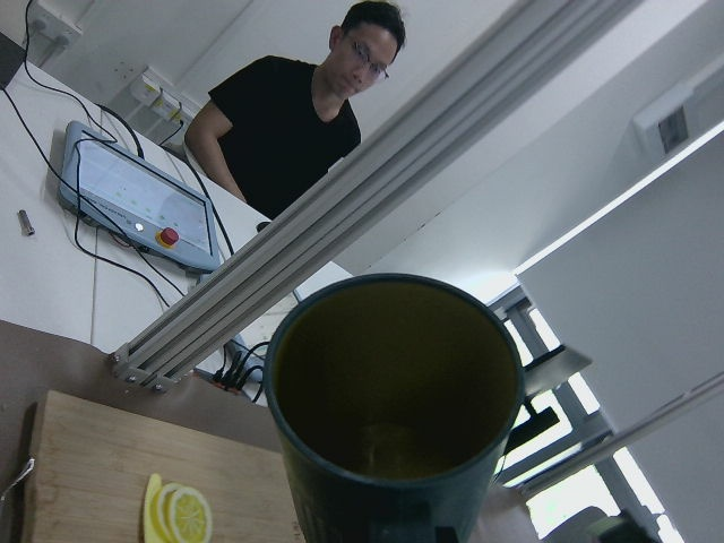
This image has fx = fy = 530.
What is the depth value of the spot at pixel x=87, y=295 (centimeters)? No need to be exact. Roughly 72 cm from the viewpoint.
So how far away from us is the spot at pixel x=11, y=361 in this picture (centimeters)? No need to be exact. The spot at pixel x=11, y=361 sits about 46 cm away.
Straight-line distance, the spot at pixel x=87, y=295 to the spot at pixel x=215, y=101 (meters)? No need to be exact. That's roughly 0.97 m.
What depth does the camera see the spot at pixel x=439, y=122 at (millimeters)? 428 mm from the camera.
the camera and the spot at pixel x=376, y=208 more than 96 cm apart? No
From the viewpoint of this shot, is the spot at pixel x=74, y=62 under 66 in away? No
